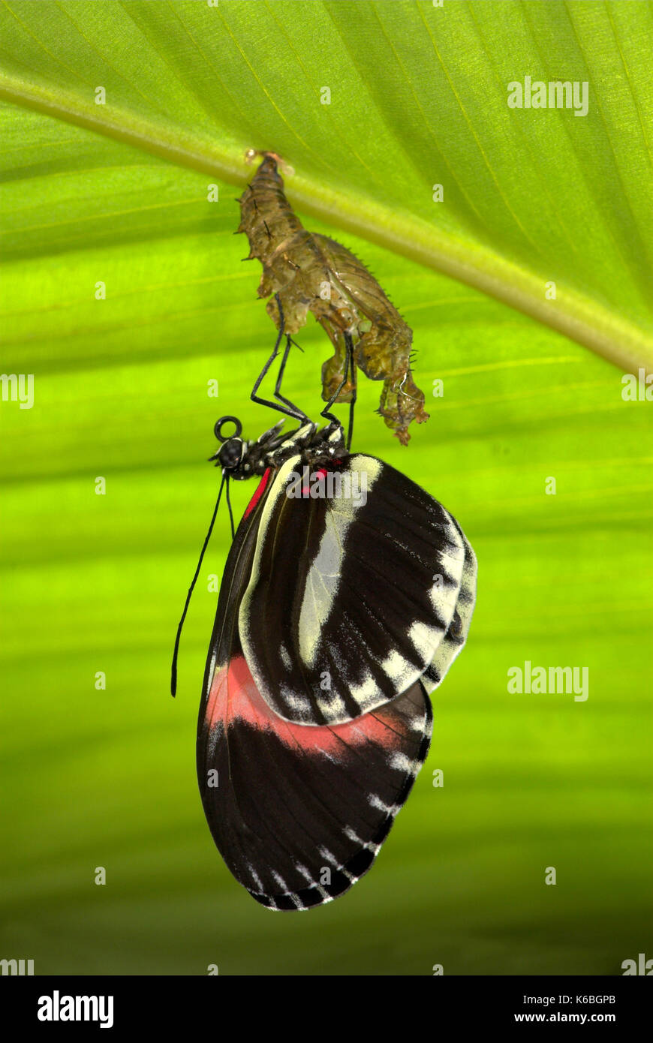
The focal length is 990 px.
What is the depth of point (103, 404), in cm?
9.5
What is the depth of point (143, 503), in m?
0.10
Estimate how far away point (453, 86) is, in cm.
7.9
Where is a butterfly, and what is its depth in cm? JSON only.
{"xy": [323, 660], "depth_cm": 8.1}
